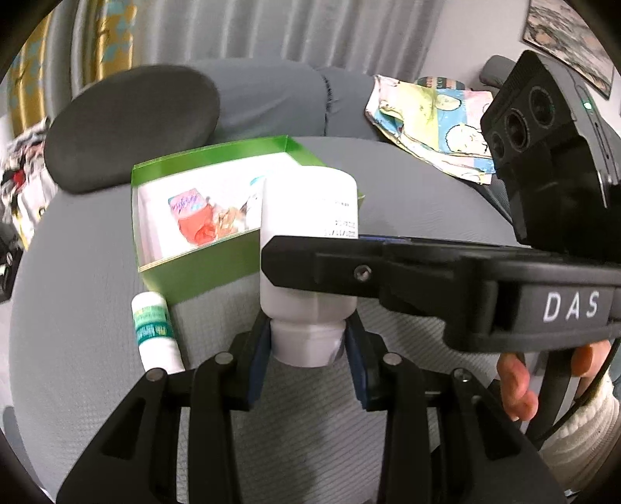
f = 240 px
Q: Give me the range from the camera to the surface at (x=265, y=309).
(1) 22 mm
(2) 100 mm
(3) 213 mm
(4) 47 mm
A: 2
Q: How far is the surface at (x=142, y=137) to the surface at (x=113, y=255)?
(1) 380 mm
(2) 193 mm
(3) 750 mm
A: 2
Q: How far off is the surface at (x=175, y=185) from whoever took this picture?
(1) 274 mm
(2) 533 mm
(3) 1039 mm
(4) 141 mm
A: 1
Q: what depth is the surface at (x=147, y=80) at
(1) 1336 mm
(2) 612 mm
(3) 280 mm
(4) 128 mm
A: 3
Q: How distant is the surface at (x=154, y=337) from the surface at (x=147, y=80)?
(1) 1659 mm
(2) 880 mm
(3) 248 mm
(4) 467 mm
A: 4
